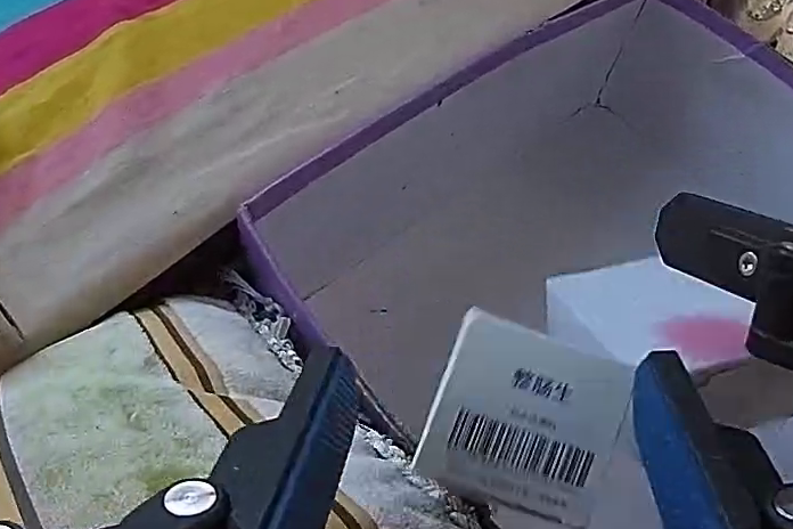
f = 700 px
The purple box seen at [458, 123] is where the barcode box seen at [518, 437] needs to go. Does it have to move closer to the camera or farther from the camera?

farther

Compared with 0.077 metres, is the barcode box seen at [518, 437] wider?

no

Should the barcode box seen at [518, 437] go down or up in the frame in order to reach the purple box seen at [458, 123]?

up

